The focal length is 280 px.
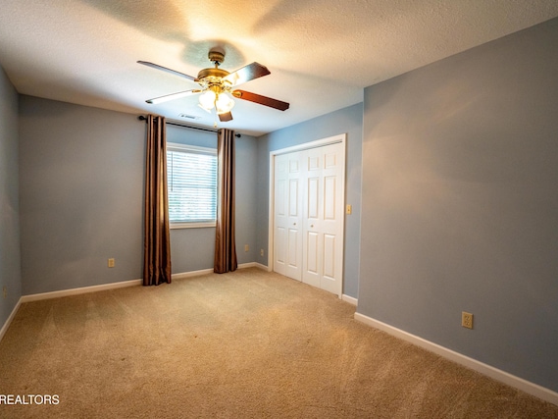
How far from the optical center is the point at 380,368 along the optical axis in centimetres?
213

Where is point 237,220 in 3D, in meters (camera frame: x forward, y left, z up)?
(5.11, 0.75, -0.20)

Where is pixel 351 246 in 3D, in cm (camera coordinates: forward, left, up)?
(355, -94, -48)

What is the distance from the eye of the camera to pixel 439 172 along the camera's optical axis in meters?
2.34

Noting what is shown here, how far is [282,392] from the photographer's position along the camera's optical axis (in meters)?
1.87

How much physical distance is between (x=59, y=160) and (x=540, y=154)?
194 inches

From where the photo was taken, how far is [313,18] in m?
1.85

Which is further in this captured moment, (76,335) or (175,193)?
(175,193)

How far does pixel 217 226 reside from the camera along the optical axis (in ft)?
15.8

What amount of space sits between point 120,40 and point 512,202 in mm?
3162

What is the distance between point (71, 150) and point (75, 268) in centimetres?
155

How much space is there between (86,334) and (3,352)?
1.82 feet

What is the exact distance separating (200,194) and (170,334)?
255 cm

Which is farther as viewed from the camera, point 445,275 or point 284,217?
point 284,217

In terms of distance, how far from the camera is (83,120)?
12.3 ft

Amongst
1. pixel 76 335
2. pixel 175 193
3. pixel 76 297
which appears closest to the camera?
pixel 76 335

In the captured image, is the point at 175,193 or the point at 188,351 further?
the point at 175,193

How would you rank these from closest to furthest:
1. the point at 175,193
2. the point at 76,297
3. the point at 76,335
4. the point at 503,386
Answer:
1. the point at 503,386
2. the point at 76,335
3. the point at 76,297
4. the point at 175,193

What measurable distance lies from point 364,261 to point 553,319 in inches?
57.7

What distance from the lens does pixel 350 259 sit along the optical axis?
3.56 metres

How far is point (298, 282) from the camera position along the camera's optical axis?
436 centimetres

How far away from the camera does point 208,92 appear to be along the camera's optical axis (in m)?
2.28

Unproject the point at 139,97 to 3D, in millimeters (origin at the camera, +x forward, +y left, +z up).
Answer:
(3380, 1677, 1352)
